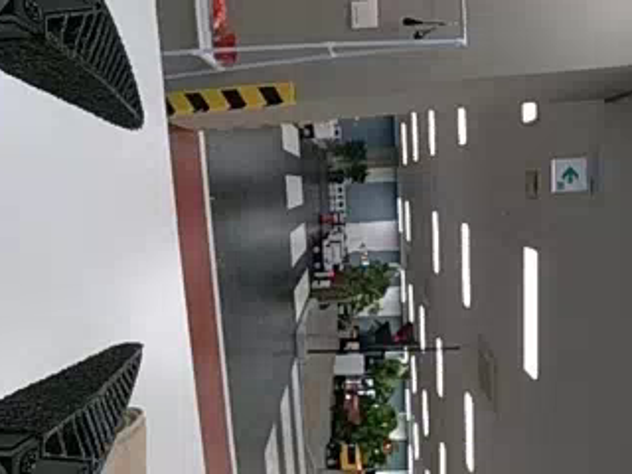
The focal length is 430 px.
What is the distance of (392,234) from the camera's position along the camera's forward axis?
34.180 feet

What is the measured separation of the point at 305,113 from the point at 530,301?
298.5 cm

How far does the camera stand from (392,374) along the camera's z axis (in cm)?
986.3

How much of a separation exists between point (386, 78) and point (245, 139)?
261.4cm

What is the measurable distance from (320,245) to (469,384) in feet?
15.02

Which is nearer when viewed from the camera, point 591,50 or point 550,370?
point 591,50

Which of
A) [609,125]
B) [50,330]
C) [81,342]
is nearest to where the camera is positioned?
[50,330]

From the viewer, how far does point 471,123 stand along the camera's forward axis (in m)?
5.86

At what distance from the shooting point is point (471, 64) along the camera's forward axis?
2.01 meters

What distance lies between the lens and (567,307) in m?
3.48

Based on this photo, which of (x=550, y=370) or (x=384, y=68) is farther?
(x=550, y=370)

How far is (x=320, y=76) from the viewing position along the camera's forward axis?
2095mm

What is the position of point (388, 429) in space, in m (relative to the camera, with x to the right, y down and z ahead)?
(1.548, 4.150, 9.209)

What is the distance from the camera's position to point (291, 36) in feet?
6.80

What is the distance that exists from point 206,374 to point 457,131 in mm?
5291

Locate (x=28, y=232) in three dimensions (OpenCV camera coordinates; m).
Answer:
(-0.239, -0.004, 0.350)

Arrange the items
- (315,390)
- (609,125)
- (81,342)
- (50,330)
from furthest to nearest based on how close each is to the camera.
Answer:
(315,390)
(609,125)
(81,342)
(50,330)

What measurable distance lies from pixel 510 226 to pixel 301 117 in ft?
9.84

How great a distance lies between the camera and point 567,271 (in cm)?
344.0

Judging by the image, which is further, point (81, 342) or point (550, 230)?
point (550, 230)

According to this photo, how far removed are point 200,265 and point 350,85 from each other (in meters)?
1.59

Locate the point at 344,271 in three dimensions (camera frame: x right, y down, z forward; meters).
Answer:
(0.637, 0.774, 9.619)

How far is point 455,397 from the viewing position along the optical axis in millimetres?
7688
